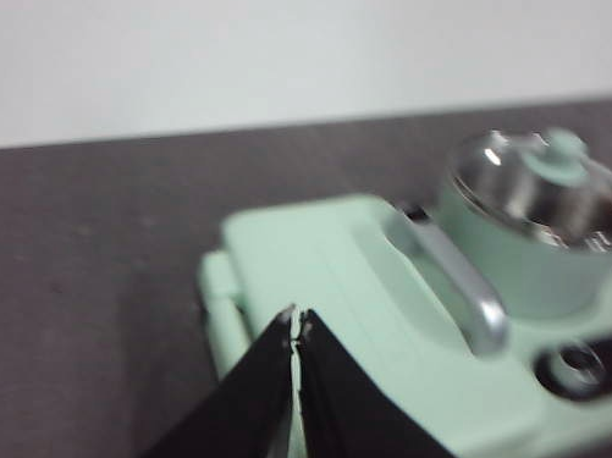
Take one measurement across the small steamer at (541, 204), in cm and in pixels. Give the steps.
True size ≈ 15.8 cm
Endpoints: (479, 138), (608, 277)
Size in the image = √((608 − 479)² + (277 − 138)²) = 190 px
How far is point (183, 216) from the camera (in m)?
0.620
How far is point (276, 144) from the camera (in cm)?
77.2
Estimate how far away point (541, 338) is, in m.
0.438
